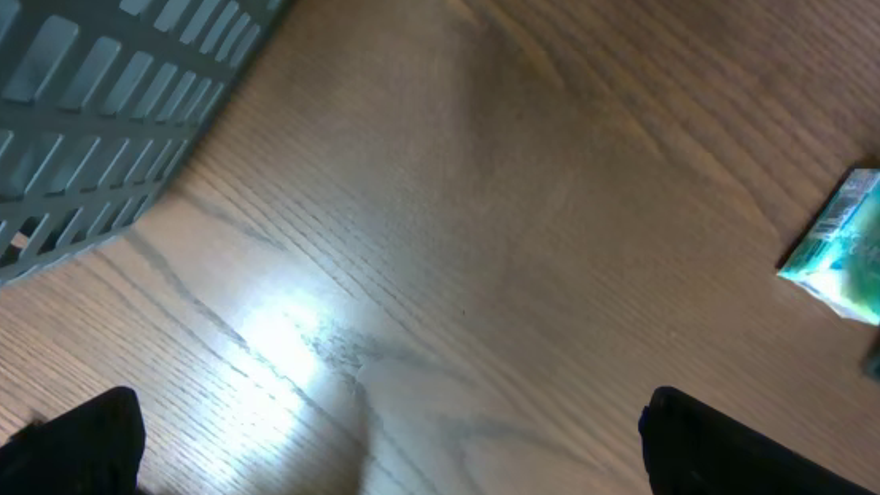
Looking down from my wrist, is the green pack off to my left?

No.

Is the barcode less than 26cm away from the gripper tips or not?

No.

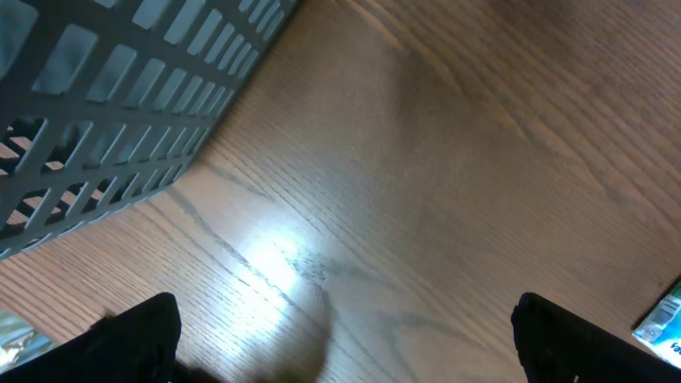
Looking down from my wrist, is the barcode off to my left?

No.

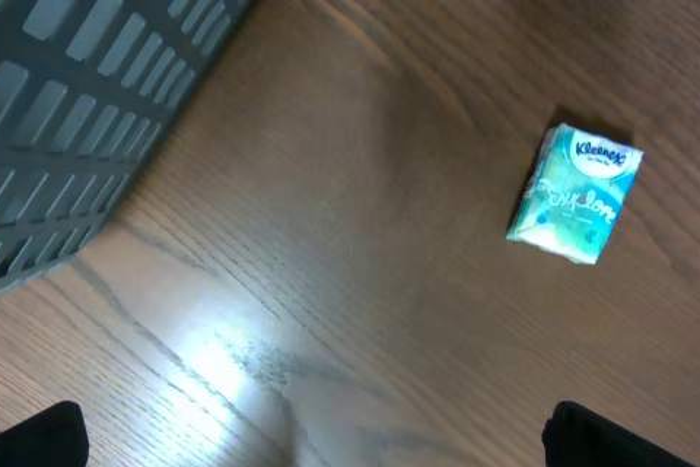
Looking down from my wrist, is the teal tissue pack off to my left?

No.

